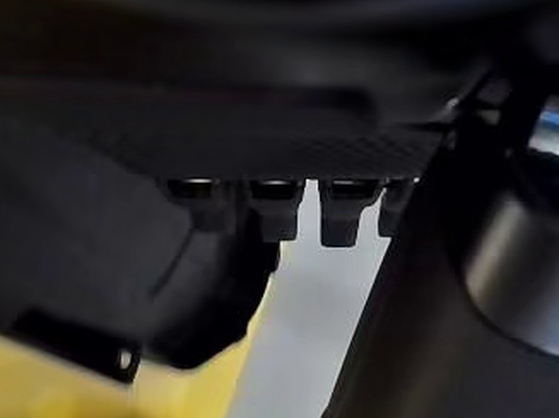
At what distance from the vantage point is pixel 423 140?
74 mm

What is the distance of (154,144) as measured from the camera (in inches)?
3.09

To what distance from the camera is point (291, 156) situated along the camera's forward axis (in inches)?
3.18

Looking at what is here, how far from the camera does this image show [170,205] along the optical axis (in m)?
0.20

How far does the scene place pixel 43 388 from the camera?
0.552 feet

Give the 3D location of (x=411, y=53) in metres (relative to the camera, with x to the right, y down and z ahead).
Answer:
(0.013, -0.015, 0.054)

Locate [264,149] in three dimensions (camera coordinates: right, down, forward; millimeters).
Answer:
(-2, -8, 78)

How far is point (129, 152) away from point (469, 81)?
51 mm

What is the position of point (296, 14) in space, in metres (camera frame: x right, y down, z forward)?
(0.002, -0.018, 0.051)

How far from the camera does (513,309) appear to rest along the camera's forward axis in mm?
46

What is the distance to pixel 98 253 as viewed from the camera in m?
0.17

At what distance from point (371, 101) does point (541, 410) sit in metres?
0.04

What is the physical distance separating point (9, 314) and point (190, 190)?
0.07 m

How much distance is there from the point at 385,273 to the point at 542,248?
1.9 centimetres

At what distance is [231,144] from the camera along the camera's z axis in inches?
3.04

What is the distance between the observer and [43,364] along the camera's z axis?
0.540 feet

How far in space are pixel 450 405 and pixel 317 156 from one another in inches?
1.70
